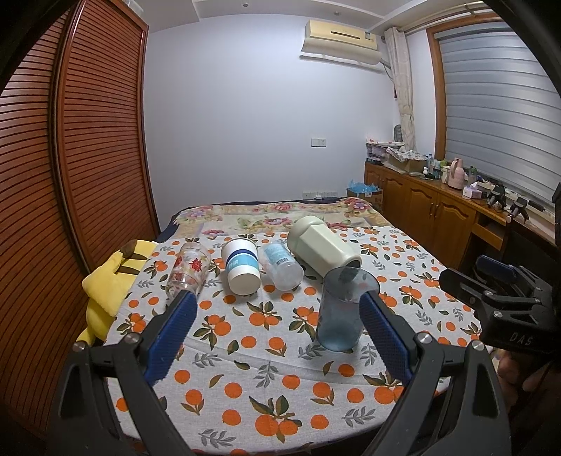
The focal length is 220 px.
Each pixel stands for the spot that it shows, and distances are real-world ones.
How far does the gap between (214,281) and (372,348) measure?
0.29m

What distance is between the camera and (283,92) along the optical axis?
1.88 m

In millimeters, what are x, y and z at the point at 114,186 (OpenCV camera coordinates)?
(-782, -221, 782)

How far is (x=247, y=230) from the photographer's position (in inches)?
46.72

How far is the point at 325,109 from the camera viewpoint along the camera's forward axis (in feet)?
6.60

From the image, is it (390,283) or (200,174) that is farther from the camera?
(200,174)

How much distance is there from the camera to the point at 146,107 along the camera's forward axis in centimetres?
168.1

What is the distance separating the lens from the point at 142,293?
0.33 m

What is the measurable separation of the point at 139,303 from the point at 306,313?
28.7 centimetres

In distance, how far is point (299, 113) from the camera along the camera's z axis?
2008mm

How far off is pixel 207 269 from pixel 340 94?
238.5 cm

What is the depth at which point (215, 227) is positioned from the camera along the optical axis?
1202mm

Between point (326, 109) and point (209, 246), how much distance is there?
216.0cm

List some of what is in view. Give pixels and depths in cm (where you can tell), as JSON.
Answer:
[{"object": "blue band", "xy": [240, 261]}, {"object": "clear plastic cup", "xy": [282, 263]}, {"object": "yellow plush toy", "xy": [112, 281], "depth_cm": 44.9}, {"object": "flower-print glass", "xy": [188, 268]}, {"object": "translucent blue cup", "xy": [342, 310], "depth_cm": 21.1}, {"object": "cream faceted cup", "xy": [323, 247], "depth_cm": 36.2}]

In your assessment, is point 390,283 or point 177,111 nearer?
point 390,283

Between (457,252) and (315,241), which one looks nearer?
(315,241)

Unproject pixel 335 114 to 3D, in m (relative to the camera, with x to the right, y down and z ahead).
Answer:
(0.616, -1.299, 2.052)

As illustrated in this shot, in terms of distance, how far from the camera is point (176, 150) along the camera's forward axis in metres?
1.97
